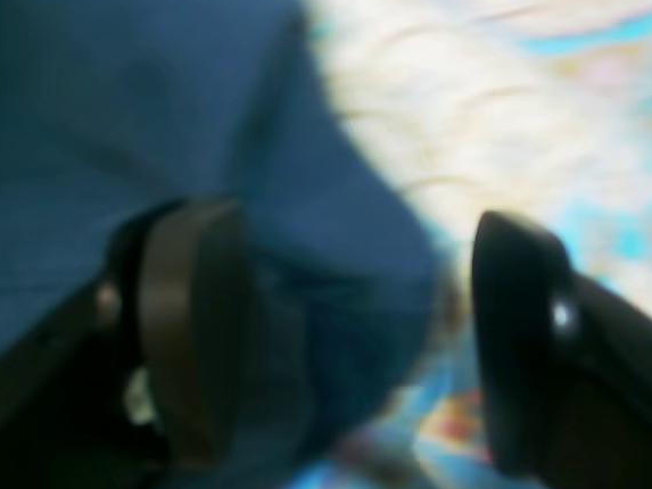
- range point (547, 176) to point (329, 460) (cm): 8.5
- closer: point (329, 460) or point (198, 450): point (198, 450)
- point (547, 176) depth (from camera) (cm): 14.8
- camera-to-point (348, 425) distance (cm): 14.1
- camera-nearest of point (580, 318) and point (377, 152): point (580, 318)
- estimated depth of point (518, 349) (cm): 9.0
